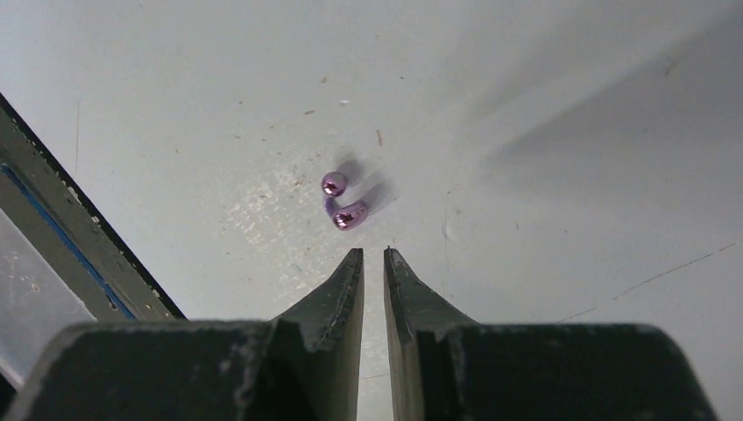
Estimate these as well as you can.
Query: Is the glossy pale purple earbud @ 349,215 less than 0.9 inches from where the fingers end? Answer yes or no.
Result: no
